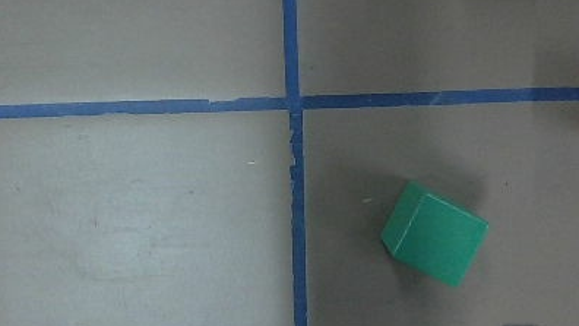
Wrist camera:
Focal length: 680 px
**Measure the width of the green block from the image. [millimetres]**
The estimated width of the green block is 62 mm.

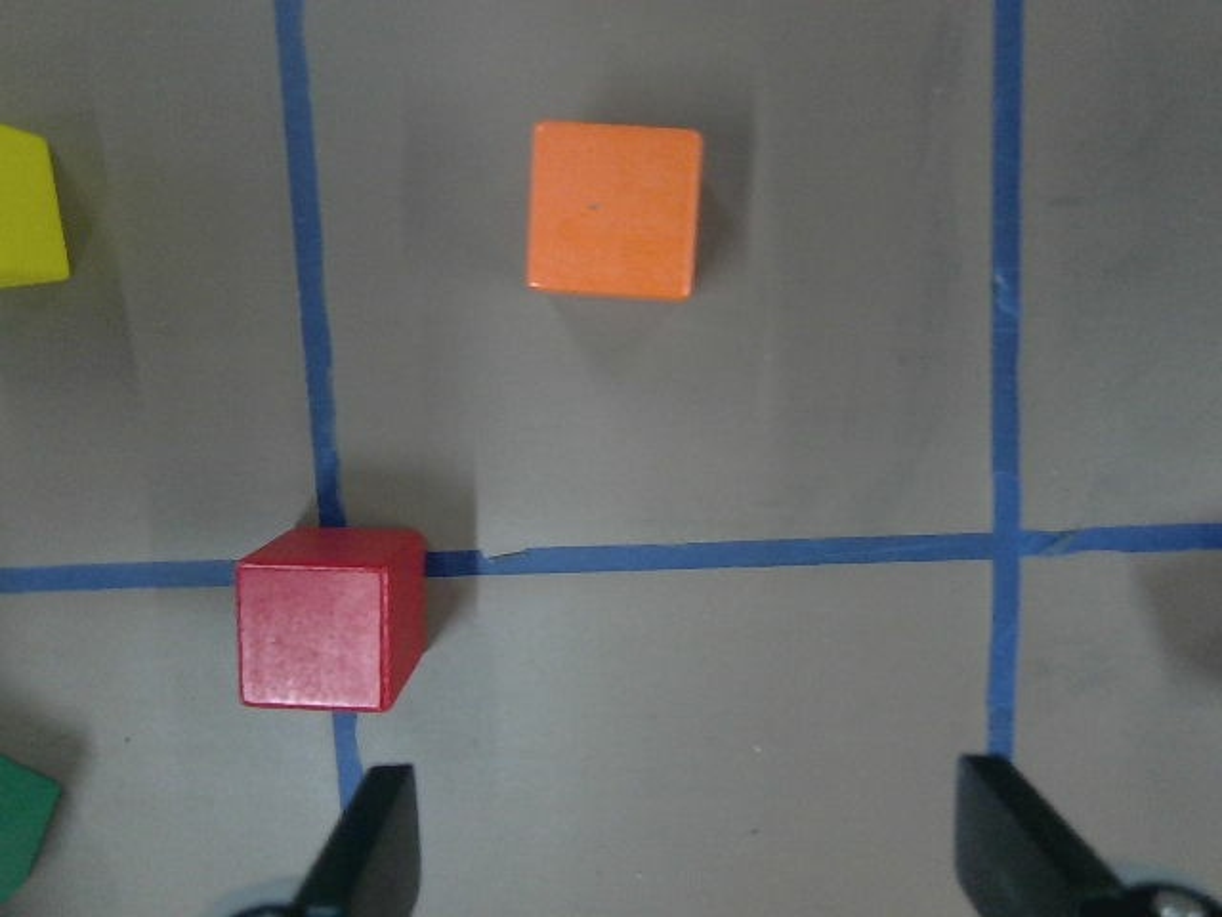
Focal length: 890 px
**Measure the width of the red block at pixel (331, 618) from the image. [millimetres]**
The estimated width of the red block at pixel (331, 618) is 65 mm.

